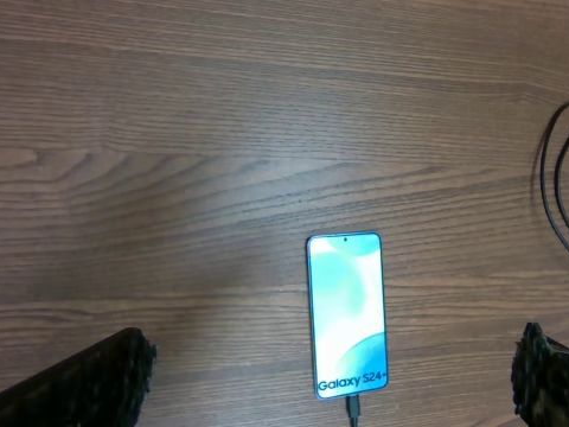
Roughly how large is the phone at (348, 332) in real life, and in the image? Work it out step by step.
Actual size ≈ 15.8 cm
Edges: (343, 233), (352, 394)
Size in the image = √((352 − 343)² + (394 − 233)²) = 161 px
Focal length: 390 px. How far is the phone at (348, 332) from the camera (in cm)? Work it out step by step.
Distance from the camera = focal length × actual size / size in the image = 390 × 15.8 / 161 = 38.3 cm
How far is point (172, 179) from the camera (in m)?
0.339
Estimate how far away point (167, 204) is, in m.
0.337
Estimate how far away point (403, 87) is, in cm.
40.7
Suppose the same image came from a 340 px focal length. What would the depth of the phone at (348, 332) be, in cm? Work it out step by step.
Distance from the camera = focal length × actual size / size in the image = 340 × 15.8 / 161 = 33.4 cm
